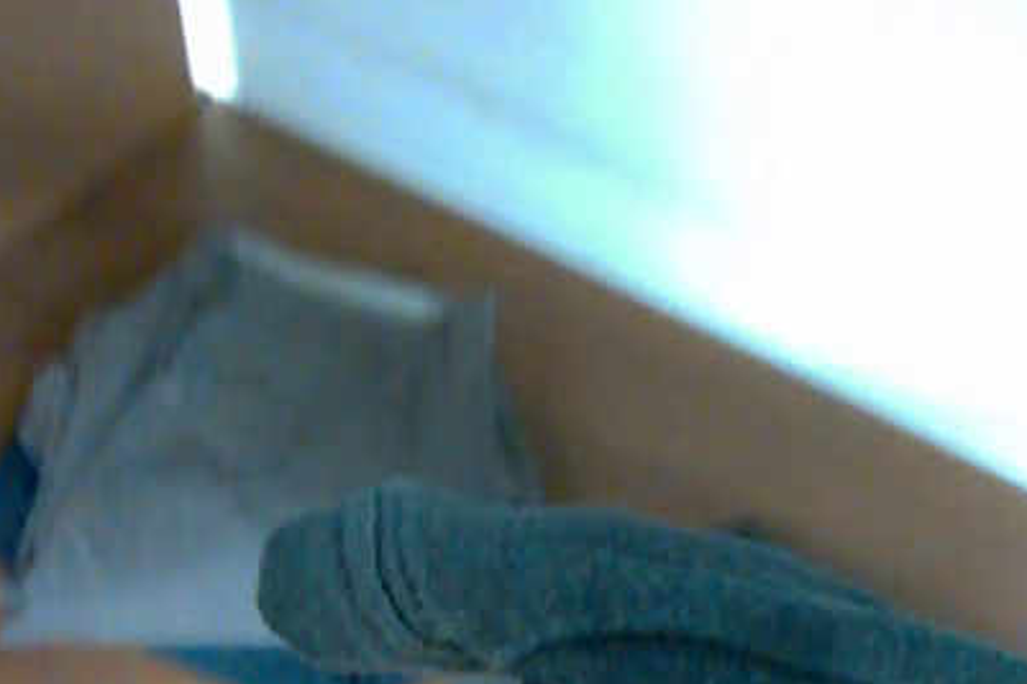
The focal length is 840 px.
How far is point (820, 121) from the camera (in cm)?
57.1
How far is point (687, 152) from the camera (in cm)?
62.9
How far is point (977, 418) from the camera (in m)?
0.710
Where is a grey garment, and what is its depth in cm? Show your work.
Location: (254, 393)
Opposite edges: (24, 440), (518, 440)
Size in the image = 518 - 24 = 494 px
Actual size ~ 31.5 cm
Depth = focal length * actual size / size in the image = 840 * 31.5 / 494 = 53.6 cm
